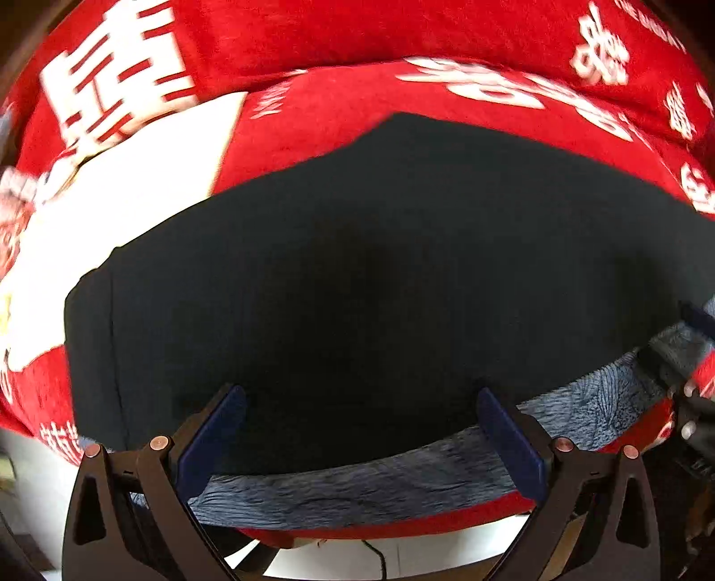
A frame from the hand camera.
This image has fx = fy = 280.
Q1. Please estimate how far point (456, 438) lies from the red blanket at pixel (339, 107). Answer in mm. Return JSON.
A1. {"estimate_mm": 278}

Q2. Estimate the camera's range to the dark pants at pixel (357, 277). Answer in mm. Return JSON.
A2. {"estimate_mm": 119}

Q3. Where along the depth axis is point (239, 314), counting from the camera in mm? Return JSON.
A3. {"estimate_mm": 120}

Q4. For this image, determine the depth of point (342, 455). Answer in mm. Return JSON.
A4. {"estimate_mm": 106}

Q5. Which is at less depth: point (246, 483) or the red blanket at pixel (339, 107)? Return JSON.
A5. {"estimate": "point (246, 483)"}

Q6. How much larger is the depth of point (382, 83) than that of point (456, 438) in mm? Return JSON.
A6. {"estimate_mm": 132}

